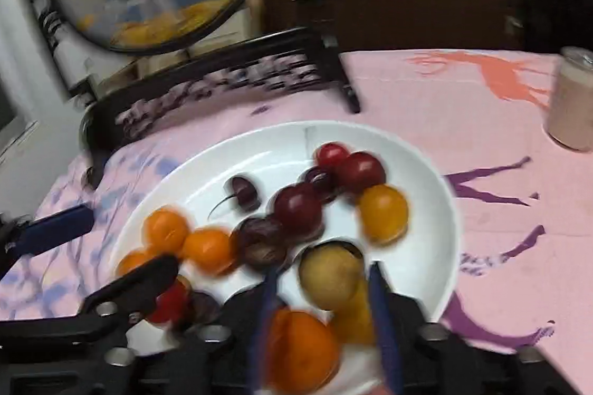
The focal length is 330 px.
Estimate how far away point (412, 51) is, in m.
0.474
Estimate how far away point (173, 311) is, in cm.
15.9
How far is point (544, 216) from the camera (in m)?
0.208
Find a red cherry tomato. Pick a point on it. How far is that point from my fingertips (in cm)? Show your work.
Where the fingertips would meet: pixel (328, 279), depth ≈ 12.9 cm
Red cherry tomato: pixel (331, 153), depth ≈ 26.2 cm
Ahead = object depth - fingertip depth = 26.2 - 12.9 = 13.3 cm
Right of the fingertips ≈ 0.4 cm
Down from the fingertips ≈ -6.6 cm
Total distance = √(ahead² + right² + down²) = √(13.3² + 0.4² + (-6.6)²) = 14.9 cm
